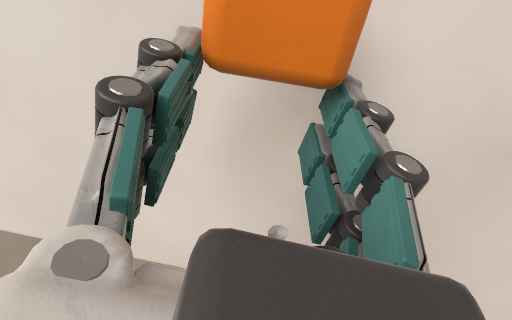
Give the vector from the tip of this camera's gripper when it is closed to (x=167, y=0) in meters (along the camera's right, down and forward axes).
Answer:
(-0.052, -0.075, 0.050)

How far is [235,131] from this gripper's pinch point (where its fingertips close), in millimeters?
104

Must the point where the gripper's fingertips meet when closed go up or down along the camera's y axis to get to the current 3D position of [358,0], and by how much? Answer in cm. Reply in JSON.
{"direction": "up", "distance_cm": 3.4}

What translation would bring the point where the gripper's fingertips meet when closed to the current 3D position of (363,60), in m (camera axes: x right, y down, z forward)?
(0.067, -0.045, 0.066)

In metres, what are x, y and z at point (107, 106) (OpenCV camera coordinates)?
(-0.038, -0.014, 0.087)

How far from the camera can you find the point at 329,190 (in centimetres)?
13.1

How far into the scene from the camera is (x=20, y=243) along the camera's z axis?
3.570 feet

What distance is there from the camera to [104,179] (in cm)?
6.6

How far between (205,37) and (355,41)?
54 mm

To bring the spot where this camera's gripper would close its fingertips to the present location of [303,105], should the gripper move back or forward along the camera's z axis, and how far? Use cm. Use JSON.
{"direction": "forward", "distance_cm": 8.7}

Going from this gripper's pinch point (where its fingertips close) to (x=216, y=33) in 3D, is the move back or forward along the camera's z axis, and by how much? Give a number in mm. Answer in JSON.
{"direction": "back", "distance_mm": 29}

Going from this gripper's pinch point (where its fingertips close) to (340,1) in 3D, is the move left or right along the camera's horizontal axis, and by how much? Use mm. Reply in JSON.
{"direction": "right", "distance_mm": 27}

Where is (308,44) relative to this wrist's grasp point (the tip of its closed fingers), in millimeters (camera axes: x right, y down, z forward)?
(18, -22, -29)

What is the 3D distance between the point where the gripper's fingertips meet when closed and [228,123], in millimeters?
101

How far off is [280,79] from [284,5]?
0.089 feet

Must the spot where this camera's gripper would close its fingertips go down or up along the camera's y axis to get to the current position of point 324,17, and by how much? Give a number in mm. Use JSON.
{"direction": "up", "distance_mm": 29}

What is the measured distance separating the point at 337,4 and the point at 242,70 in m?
0.040

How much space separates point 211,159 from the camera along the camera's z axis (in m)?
0.268

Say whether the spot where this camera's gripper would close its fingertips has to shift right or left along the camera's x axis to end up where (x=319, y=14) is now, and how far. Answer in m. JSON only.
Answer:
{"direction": "right", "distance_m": 0.021}

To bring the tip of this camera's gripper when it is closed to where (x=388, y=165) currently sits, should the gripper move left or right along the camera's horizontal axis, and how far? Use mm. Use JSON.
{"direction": "right", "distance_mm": 39}
